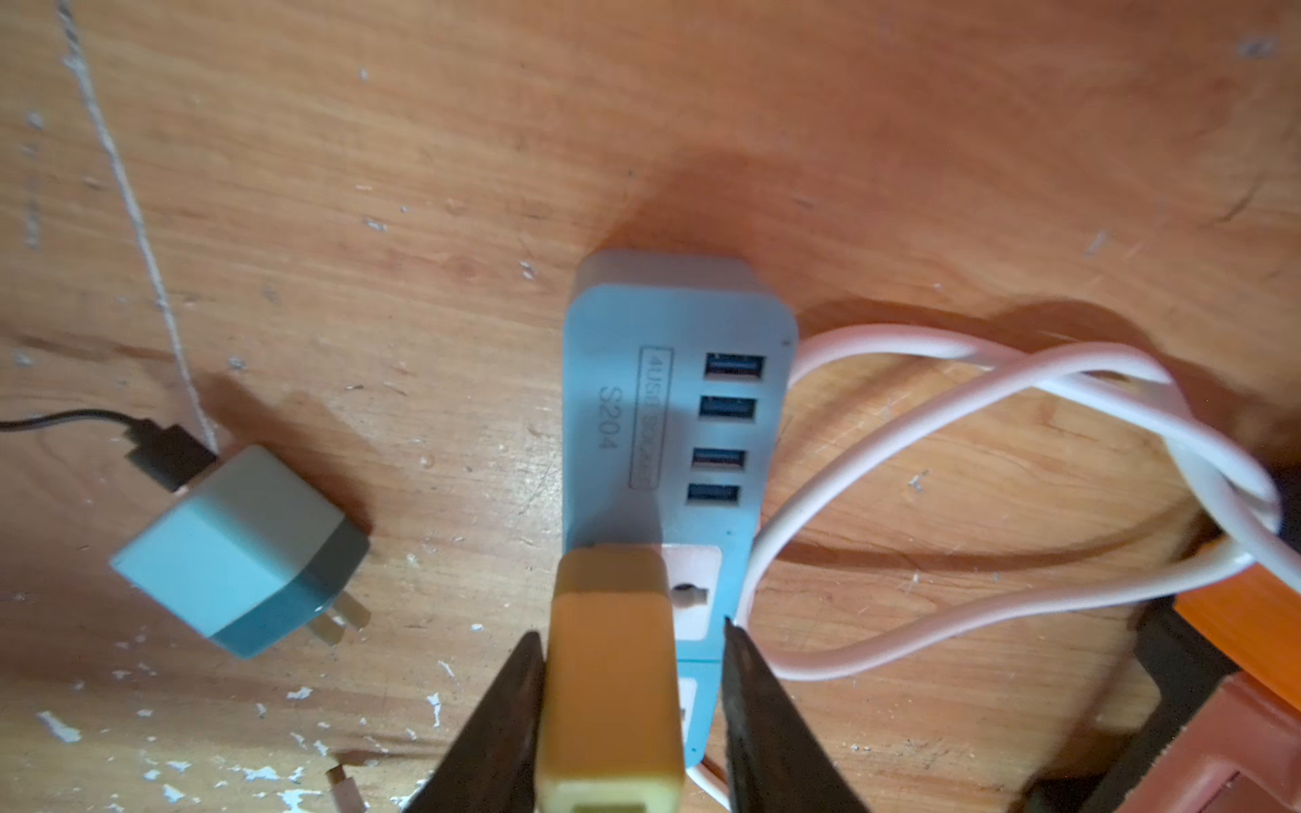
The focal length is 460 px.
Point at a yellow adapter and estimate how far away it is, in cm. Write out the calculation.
Position in the image: (610, 704)
Endpoints: (545, 678), (677, 678)
Size in pixels = 677 - 545 = 132 px
True size ≈ 2.4 cm
Depth = focal length * true size / size in pixels = 460 * 2.4 / 132 = 8.4 cm
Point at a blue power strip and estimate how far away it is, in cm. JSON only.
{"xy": [633, 423], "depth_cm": 9.7}
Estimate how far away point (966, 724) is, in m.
0.210
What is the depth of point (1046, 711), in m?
0.207
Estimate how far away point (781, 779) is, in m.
0.064
